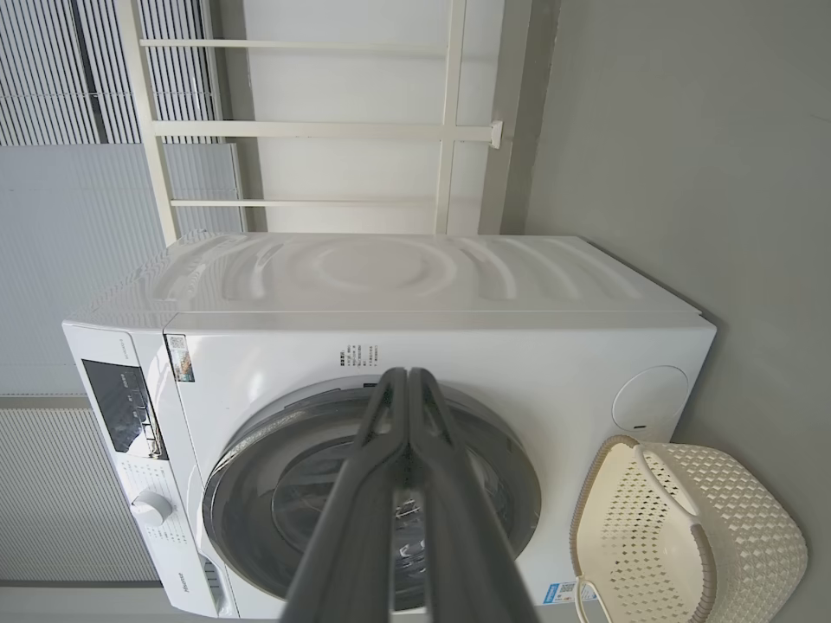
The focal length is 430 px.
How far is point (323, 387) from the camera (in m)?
0.495
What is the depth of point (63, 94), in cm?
111.9
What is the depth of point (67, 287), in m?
1.335
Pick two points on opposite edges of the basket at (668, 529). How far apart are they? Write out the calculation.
True span ≈ 28.6 cm
Edges: (571, 529), (799, 529)
Span in the image = 799 - 571 = 228 px
